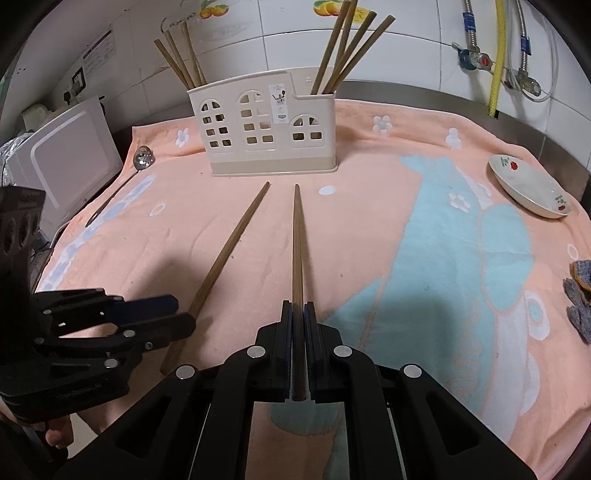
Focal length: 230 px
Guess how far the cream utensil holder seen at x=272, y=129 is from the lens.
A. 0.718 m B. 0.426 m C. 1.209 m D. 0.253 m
D

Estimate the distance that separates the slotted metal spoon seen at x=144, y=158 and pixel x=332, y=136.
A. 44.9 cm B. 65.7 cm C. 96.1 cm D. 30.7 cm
A

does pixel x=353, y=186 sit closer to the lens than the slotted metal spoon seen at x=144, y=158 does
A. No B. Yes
B

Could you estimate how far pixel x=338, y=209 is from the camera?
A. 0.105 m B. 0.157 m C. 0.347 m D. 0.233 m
D

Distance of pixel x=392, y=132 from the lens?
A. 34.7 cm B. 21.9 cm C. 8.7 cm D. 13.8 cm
A

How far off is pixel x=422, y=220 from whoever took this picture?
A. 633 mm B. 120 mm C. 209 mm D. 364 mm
C

